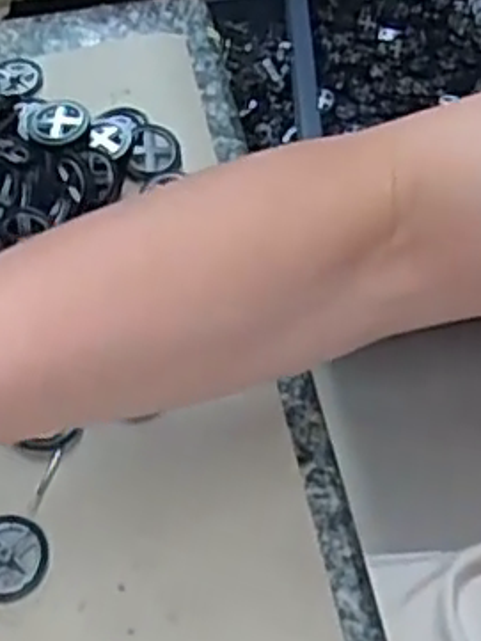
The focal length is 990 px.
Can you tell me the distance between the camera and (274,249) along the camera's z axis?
0.278m

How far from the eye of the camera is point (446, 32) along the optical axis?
115.2 cm

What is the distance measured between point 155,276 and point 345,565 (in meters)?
0.126

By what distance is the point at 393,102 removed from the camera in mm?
1110

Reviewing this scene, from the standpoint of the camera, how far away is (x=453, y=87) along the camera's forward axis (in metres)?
1.140

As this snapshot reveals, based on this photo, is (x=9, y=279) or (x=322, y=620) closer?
(x=9, y=279)

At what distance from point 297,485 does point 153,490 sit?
50 millimetres

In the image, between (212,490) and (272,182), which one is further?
(212,490)

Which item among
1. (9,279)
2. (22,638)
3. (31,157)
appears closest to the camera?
(9,279)

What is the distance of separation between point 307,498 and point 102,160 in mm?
163

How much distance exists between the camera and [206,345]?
290mm

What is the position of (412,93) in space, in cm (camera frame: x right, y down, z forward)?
(19.6, -25.8, 111.8)

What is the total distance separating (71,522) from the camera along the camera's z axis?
34.6 centimetres

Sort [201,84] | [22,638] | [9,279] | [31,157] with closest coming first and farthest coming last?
1. [9,279]
2. [22,638]
3. [31,157]
4. [201,84]

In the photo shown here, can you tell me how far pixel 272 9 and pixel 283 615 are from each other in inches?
40.85

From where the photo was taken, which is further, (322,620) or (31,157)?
(31,157)

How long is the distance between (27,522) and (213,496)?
0.064 metres

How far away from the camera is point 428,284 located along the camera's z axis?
306 millimetres

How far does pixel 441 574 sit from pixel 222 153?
0.765ft

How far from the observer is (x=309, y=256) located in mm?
287

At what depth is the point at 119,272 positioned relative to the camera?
0.898 feet

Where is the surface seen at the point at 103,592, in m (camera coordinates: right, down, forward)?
(-0.045, 0.087, 0.334)

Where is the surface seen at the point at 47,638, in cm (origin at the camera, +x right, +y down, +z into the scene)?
(-6.1, 9.9, 32.5)
